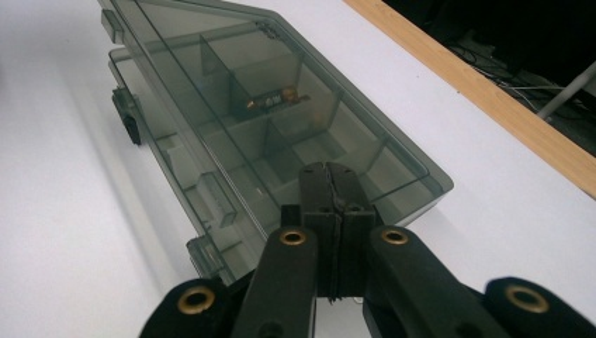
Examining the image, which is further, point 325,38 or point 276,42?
point 325,38

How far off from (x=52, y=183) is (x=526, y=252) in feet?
1.056

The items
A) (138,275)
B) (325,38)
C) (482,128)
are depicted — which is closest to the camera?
(138,275)

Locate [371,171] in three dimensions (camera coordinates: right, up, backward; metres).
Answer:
(0.048, -0.001, -0.197)

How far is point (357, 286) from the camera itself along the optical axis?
0.079 m

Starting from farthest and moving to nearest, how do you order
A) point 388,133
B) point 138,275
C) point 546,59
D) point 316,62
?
point 546,59 → point 316,62 → point 388,133 → point 138,275

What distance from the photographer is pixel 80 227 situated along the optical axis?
6.85 inches

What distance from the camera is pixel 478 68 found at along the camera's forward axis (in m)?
1.653

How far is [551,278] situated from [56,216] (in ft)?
1.054

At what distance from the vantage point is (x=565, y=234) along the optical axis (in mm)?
235

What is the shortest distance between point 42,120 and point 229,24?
0.152 meters

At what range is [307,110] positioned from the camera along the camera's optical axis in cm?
21.3

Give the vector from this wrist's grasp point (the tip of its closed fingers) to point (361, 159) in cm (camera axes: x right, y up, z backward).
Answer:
(3.3, 1.2, -8.4)

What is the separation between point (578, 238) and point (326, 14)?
329 millimetres

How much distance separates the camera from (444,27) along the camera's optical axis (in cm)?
145.9

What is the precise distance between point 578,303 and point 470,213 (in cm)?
8.4

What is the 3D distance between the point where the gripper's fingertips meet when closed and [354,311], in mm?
101

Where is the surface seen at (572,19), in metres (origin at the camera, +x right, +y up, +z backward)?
(1.323, 0.720, -1.464)

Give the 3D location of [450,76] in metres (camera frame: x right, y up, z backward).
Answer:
(0.188, 0.113, -0.373)

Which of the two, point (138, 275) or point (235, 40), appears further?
point (235, 40)

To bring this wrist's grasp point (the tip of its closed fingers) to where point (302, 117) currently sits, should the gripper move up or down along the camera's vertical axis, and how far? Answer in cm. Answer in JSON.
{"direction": "up", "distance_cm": 4.3}

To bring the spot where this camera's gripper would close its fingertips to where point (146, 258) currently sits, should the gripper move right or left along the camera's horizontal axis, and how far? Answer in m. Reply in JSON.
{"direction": "left", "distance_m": 0.094}

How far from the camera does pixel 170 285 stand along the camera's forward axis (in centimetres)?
16.5

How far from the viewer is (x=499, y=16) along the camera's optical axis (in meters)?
1.665

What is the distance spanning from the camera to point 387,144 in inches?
7.91

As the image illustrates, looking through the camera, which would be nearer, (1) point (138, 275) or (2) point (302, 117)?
(1) point (138, 275)

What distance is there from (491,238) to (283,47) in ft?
0.709
